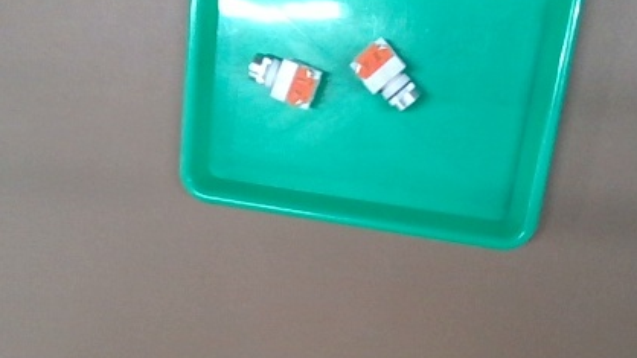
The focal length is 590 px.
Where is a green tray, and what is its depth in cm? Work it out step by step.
Location: (482, 23)
Opposite edges: (188, 65), (559, 106)
Size in pixels = √((559 - 188)² + (106 - 65)²) = 373 px
Real size ≈ 33.5 cm
Depth = focal length × real size / size in pixels = 590 × 33.5 / 373 = 53.0 cm
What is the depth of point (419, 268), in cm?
58.2
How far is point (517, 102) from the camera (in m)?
0.530
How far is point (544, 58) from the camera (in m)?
0.512
